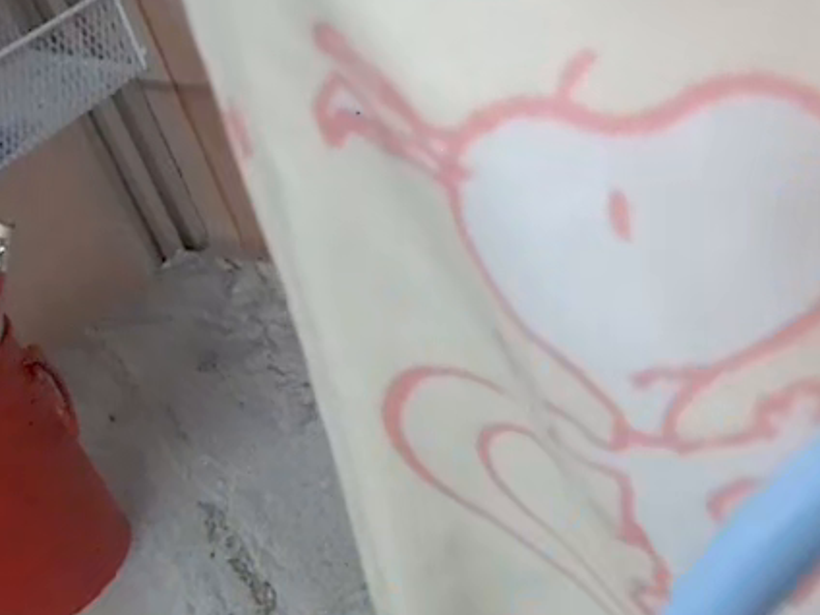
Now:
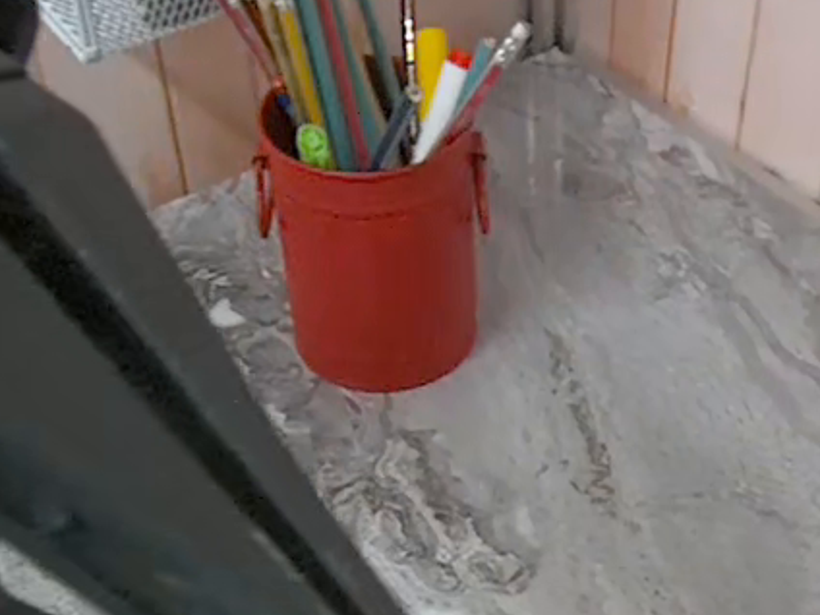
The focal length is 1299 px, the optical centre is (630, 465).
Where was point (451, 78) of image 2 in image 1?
out of view
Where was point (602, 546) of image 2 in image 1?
out of view
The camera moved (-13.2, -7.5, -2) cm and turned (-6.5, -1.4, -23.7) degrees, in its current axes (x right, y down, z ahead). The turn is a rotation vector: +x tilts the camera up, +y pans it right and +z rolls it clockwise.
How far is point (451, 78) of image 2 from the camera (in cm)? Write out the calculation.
In image 1: out of view, so can't triangulate
Depth by eye ≈ 57.6 cm
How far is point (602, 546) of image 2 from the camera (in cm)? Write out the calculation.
In image 1: out of view, so can't triangulate
Depth by eye ≈ 57.5 cm
